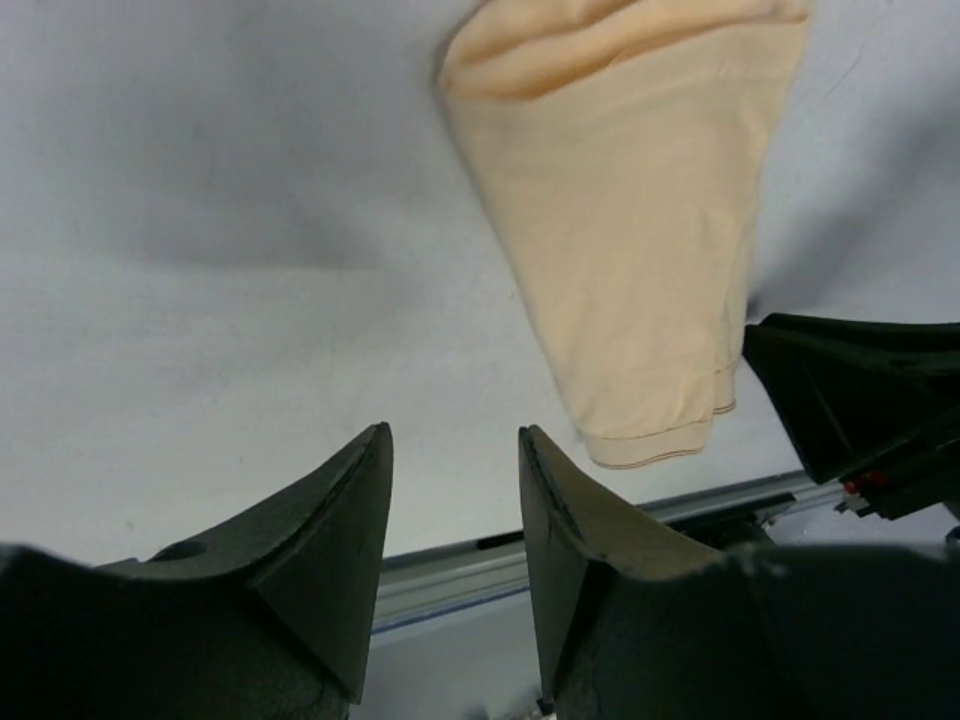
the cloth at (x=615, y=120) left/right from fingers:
Right 0.045 m
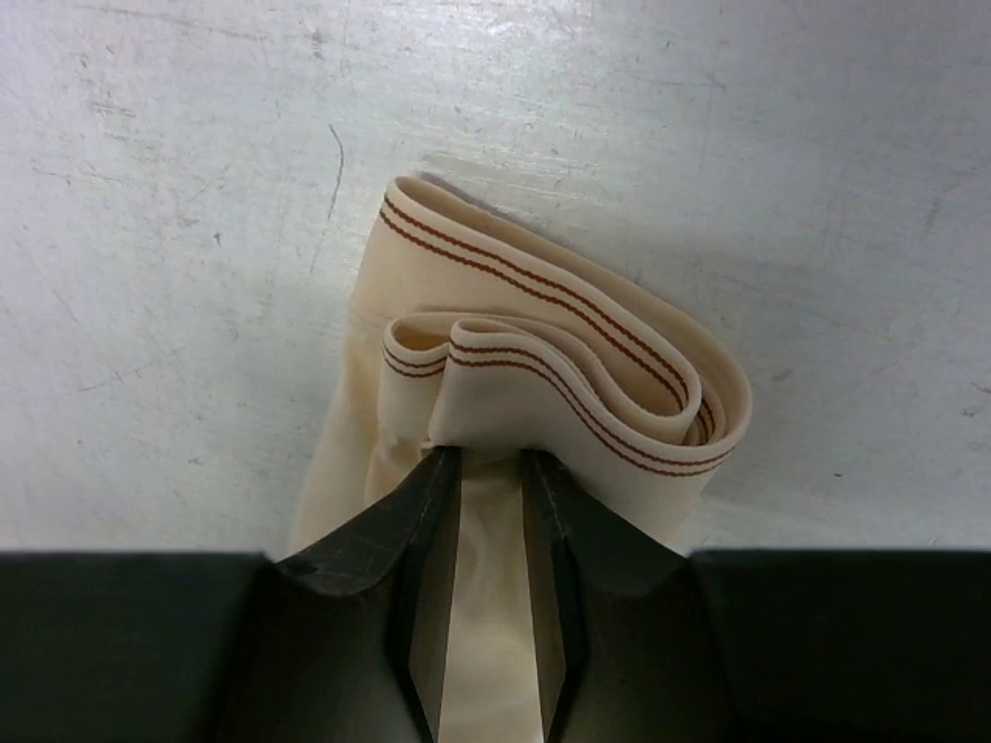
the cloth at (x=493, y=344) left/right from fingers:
Right 0.003 m
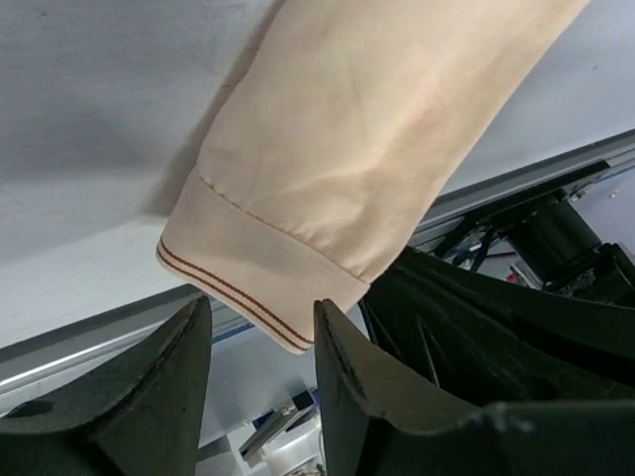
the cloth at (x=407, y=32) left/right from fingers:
Right 0.037 m
